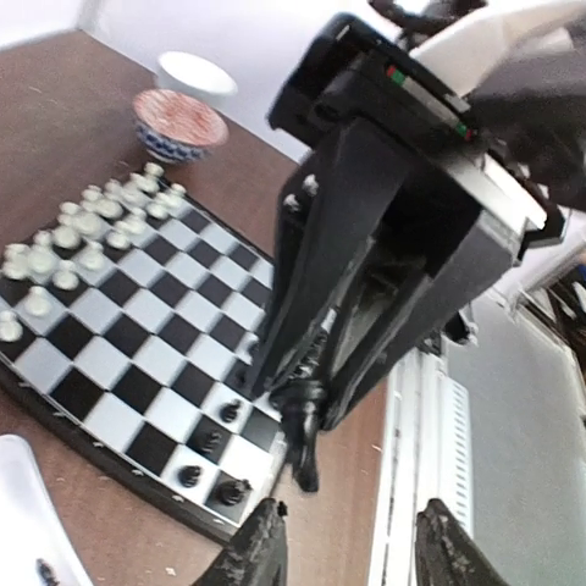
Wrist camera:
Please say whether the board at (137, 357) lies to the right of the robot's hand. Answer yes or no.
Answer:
no
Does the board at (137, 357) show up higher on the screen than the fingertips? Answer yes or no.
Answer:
yes
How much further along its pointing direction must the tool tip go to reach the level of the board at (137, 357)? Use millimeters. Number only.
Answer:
172
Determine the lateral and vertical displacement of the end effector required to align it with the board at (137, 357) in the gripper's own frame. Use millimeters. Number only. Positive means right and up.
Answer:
[-159, -63]
